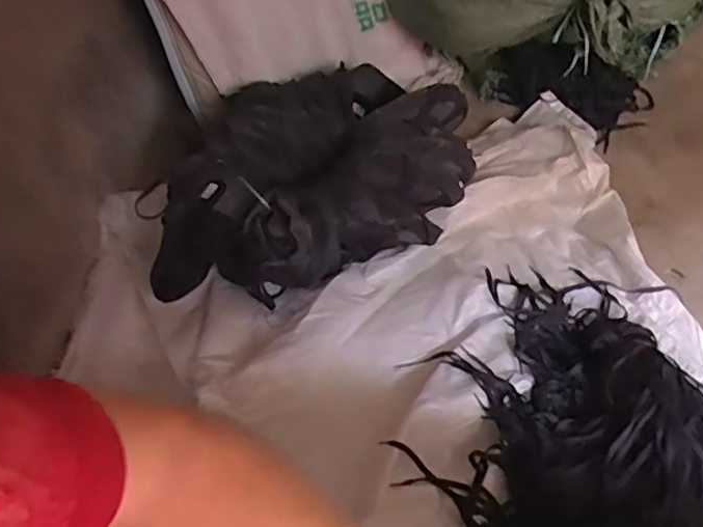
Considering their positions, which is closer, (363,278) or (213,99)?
(363,278)

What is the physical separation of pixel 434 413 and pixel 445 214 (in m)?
0.433

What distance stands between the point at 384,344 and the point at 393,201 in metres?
0.258

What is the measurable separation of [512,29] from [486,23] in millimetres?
56

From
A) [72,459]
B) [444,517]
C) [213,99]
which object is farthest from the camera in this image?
[213,99]

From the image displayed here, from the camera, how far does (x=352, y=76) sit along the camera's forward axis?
4.291ft

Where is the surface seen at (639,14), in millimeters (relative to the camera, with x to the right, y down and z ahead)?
(520, -451, 1169)

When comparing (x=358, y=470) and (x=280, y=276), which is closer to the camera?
(x=358, y=470)

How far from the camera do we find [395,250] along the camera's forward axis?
1.132 meters

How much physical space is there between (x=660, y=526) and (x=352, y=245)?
0.603m

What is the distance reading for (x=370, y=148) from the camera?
3.630 feet

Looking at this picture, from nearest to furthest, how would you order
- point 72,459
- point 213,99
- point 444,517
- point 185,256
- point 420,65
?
point 72,459 < point 444,517 < point 185,256 < point 213,99 < point 420,65

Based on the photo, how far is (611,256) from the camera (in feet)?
3.557

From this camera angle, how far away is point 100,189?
3.902 feet

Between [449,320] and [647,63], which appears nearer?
[449,320]

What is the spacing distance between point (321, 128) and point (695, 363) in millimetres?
763

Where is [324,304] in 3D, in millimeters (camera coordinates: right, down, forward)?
(-42, 64, 1017)

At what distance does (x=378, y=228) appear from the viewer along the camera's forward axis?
3.515 feet

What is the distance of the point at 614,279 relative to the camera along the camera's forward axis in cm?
105.8

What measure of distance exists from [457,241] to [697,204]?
0.447 m

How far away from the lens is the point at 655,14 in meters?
1.182

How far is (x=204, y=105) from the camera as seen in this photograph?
4.902 ft

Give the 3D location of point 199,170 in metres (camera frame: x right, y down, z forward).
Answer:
(-0.223, -0.137, 0.956)
